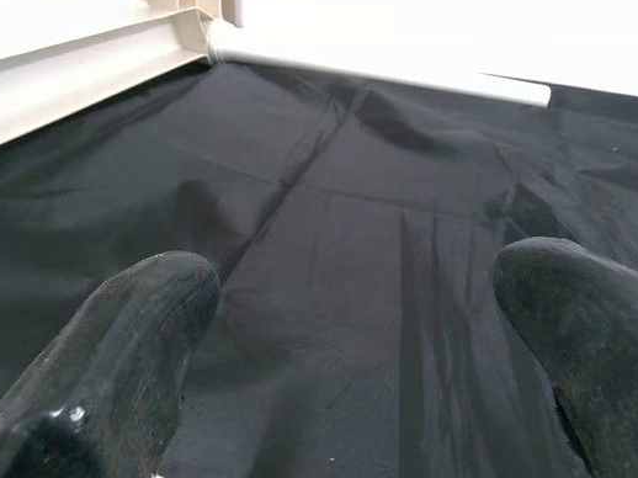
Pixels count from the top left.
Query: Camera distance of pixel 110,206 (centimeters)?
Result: 30.7
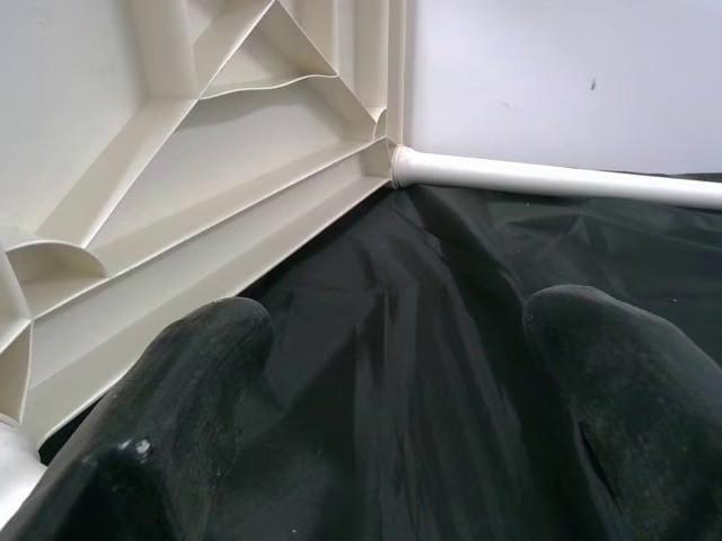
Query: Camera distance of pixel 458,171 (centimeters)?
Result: 50.9
